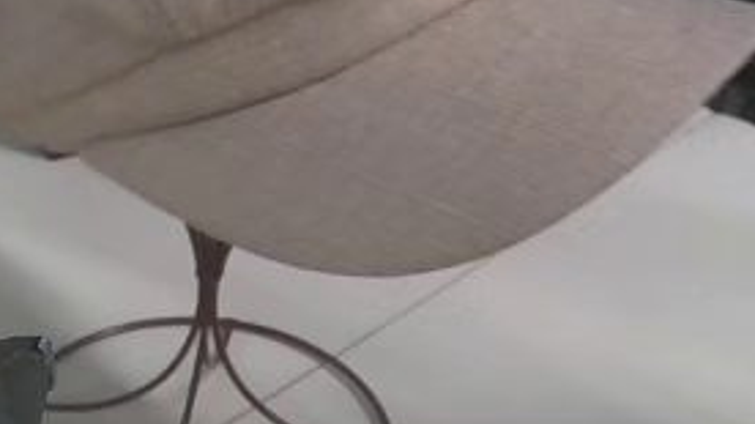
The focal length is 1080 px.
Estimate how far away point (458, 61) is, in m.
0.233
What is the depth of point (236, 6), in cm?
22.0
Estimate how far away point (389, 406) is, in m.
0.436
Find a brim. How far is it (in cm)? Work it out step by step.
Position in the image: (480, 129)
Endpoints: (214, 234), (753, 5)
Size in pixels = √((753 - 214)² + (234 - 5)²) = 586 px
Real size ≈ 13.0 cm
Depth = focal length × real size / size in pixels = 1080 × 13.0 / 586 = 24.0 cm
